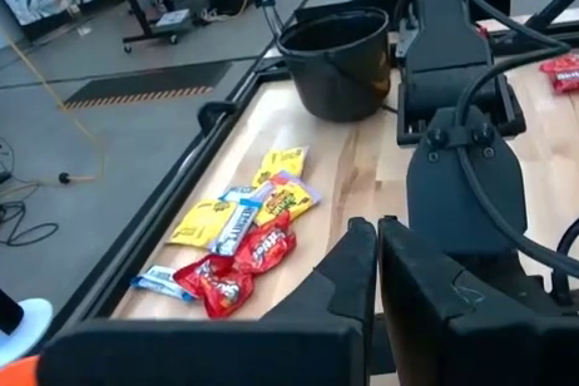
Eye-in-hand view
the red candy packet @ (270,241) aperture needed ... 7.3 cm.
depth to the red candy packet @ (270,241) ... 45.8 cm.
